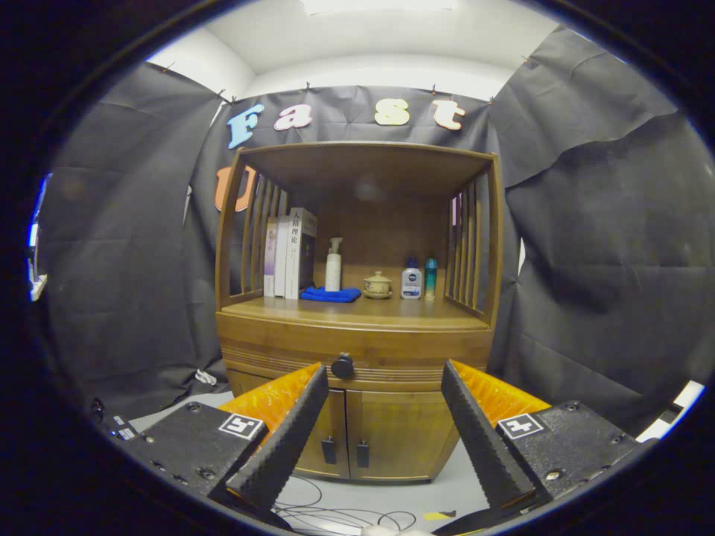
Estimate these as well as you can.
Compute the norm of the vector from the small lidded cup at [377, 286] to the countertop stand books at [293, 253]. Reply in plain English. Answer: Around 25.4 cm, point to point.
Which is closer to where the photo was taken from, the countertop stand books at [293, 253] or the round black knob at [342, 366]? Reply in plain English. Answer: Closer: the round black knob
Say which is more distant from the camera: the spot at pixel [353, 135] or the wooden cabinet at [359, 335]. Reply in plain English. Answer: The spot at pixel [353, 135] lies farther out.
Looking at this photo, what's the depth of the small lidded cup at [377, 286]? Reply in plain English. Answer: It's about 67.4 cm away.
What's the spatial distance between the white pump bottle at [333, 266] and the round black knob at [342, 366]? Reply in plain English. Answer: I'd say 40.4 cm.
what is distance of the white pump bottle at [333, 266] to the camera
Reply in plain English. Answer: Roughly 71.8 cm from the viewpoint.
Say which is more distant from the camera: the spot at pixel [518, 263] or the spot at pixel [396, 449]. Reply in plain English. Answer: The spot at pixel [518, 263].
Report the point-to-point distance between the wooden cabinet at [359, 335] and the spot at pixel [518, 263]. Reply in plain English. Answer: Just about 93.1 cm.
